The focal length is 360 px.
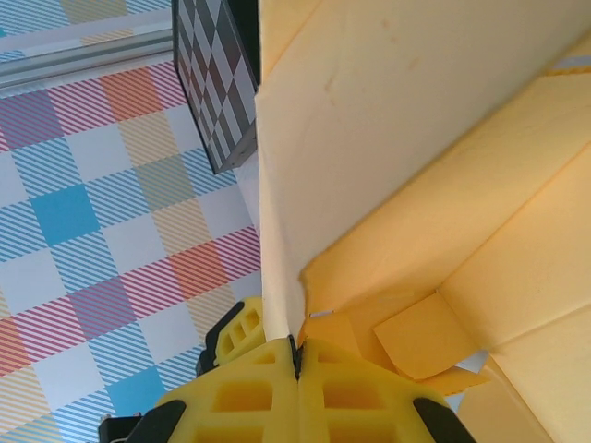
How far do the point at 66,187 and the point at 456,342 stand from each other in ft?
2.17

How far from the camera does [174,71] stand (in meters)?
0.69

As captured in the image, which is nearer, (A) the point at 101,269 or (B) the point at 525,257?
(B) the point at 525,257

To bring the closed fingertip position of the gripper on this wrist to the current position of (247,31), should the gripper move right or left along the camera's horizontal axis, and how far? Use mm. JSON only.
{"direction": "left", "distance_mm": 30}

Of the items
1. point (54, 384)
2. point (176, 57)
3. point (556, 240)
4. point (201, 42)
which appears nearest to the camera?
point (556, 240)

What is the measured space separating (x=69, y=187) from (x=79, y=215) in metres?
0.05

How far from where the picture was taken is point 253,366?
0.07 m

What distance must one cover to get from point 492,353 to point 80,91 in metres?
0.73

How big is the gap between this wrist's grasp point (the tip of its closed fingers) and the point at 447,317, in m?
0.12

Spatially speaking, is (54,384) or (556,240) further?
(54,384)

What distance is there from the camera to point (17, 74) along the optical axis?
59.3cm

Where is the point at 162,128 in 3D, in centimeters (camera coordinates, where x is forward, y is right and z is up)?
(67.7, -24.0, 17.6)

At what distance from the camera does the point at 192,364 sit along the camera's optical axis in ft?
2.19

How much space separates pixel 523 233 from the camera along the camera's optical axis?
0.461ft

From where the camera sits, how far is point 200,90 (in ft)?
1.42

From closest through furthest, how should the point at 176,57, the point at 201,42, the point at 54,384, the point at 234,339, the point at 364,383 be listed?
the point at 364,383
the point at 234,339
the point at 201,42
the point at 176,57
the point at 54,384

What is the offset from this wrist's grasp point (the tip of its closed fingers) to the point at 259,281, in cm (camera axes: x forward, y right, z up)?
(61.6, -6.4, -8.0)

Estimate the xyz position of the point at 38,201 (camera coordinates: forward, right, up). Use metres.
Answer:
(0.613, -0.431, 0.036)

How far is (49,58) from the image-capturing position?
602 mm

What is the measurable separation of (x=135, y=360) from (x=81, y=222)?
0.26m

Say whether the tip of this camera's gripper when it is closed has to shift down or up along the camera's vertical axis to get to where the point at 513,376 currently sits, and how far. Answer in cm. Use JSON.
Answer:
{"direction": "down", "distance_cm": 3.5}

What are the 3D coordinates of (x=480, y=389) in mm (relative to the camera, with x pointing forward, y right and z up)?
(172, 91, -80)

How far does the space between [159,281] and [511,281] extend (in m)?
0.61

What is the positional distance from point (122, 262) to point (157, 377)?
216mm

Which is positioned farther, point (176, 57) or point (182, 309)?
point (182, 309)

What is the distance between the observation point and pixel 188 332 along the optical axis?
66.9cm

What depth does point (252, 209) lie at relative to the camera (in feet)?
2.00
